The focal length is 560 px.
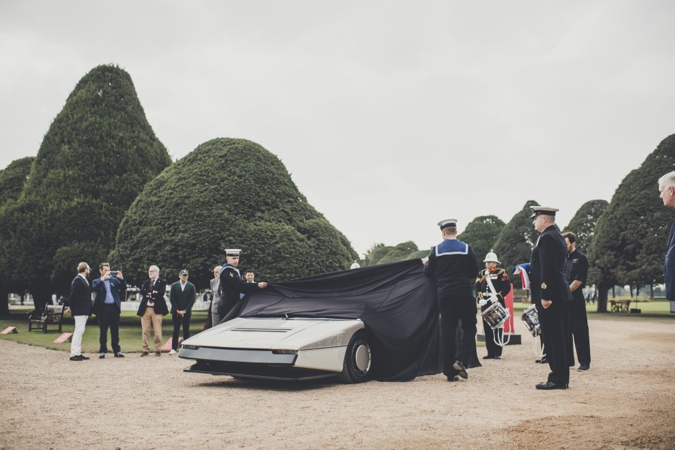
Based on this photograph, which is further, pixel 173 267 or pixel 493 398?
pixel 173 267

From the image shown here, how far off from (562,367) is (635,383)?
1.44m

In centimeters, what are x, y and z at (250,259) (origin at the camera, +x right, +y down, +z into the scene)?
(-288, 115, 1855)

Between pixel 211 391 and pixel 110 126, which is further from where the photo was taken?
pixel 110 126

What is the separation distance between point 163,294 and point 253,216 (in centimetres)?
719

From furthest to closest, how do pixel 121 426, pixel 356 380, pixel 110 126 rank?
1. pixel 110 126
2. pixel 356 380
3. pixel 121 426

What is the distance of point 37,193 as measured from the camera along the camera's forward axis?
27.8 metres

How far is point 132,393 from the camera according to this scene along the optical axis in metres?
7.38

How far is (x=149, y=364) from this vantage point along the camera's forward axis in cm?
1098

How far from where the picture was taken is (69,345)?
15.3 meters

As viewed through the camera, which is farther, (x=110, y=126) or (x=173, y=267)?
(x=110, y=126)

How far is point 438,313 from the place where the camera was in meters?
8.92

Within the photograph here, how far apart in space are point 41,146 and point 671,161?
34.6m

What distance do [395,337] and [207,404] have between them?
9.95ft

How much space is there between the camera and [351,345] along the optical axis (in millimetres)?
7949

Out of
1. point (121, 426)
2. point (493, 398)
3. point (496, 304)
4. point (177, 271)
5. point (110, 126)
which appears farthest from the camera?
point (110, 126)

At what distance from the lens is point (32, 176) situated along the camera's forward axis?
2856 centimetres

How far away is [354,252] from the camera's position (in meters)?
22.1

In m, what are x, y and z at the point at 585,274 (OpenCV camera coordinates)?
(4.24, 0.84, 9.60)

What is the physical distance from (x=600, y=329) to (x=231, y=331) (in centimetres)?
1617

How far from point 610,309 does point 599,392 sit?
40012mm

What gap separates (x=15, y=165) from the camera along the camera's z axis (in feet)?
117

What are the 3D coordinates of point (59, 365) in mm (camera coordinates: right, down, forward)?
(-5286, 2684, 10703)
